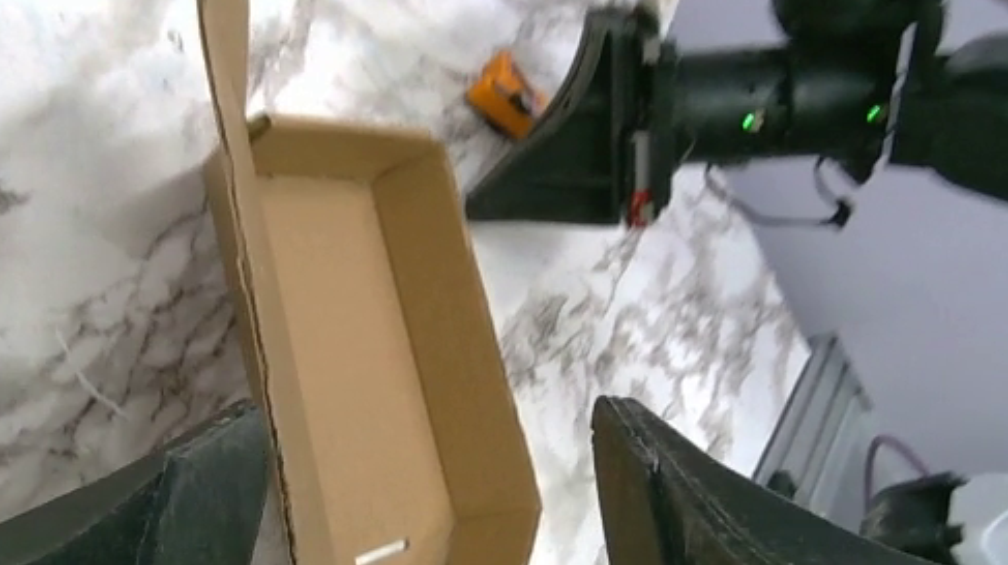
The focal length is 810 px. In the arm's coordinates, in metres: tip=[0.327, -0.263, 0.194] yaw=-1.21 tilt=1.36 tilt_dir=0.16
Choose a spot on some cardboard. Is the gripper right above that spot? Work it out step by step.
Cardboard: at (408, 495)
Spot straight below the gripper: (75, 527)
Gap right in the picture ≈ 0.142 m
Gap up in the picture ≈ 0.029 m
Picture right, in the arm's axes = (cos(yaw), sin(yaw)) = (cos(-1.21), sin(-1.21)) = (0.353, -0.936)
Picture up, in the arm's axes = (-sin(yaw), cos(yaw)) = (0.936, 0.353)
Move = gap right · picture right + gap up · picture up = 0.142 · (0.353, -0.936) + 0.029 · (0.936, 0.353) = (0.077, -0.123) m
Target = tip + move = (0.327, -0.263) + (0.077, -0.123) = (0.404, -0.386) m
Distance to move = √(0.077² + (-0.123)²) = 0.145 m
Lined up (within 0.02 m)? 0.145 ≥ 0.02, so no
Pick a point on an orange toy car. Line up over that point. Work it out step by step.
Orange toy car: at (506, 98)
Spot straight below the gripper: (75, 527)
Gap right in the picture ≈ 0.189 m
Gap up in the picture ≈ 0.263 m
Picture right, in the arm's axes = (cos(yaw), sin(yaw)) = (cos(-1.21), sin(-1.21)) = (0.353, -0.936)
Picture up, in the arm's axes = (-sin(yaw), cos(yaw)) = (0.936, 0.353)
Move = gap right · picture right + gap up · picture up = 0.189 · (0.353, -0.936) + 0.263 · (0.936, 0.353) = (0.313, -0.084) m
Target = tip + move = (0.327, -0.263) + (0.313, -0.084) = (0.640, -0.347) m
Distance to move = √(0.313² + (-0.084)²) = 0.324 m
Lined up already (within 0.02 m)? 0.324 ≥ 0.02, so no
